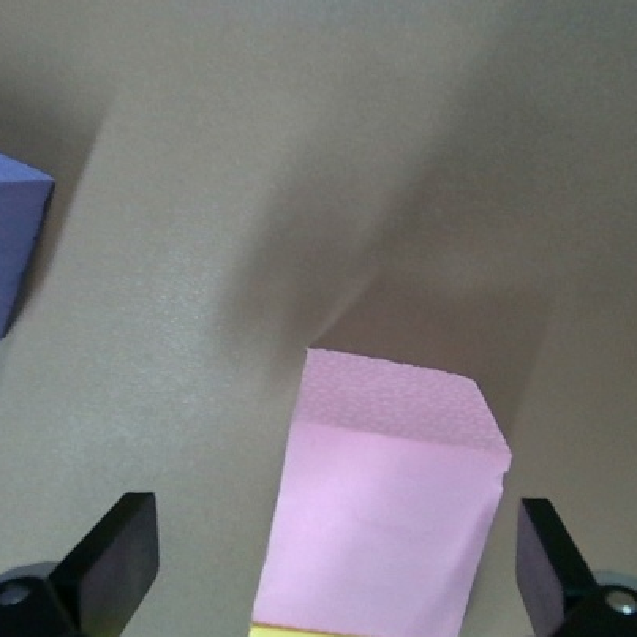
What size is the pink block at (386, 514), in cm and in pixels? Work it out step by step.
Physical span ~ 8.3 cm
Edges: (362, 635), (416, 367)
Span in pixels = sqrt((416 - 362)**2 + (635 - 367)**2) = 273 px
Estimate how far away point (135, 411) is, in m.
0.221
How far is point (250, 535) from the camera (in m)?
0.233
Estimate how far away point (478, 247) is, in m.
0.211
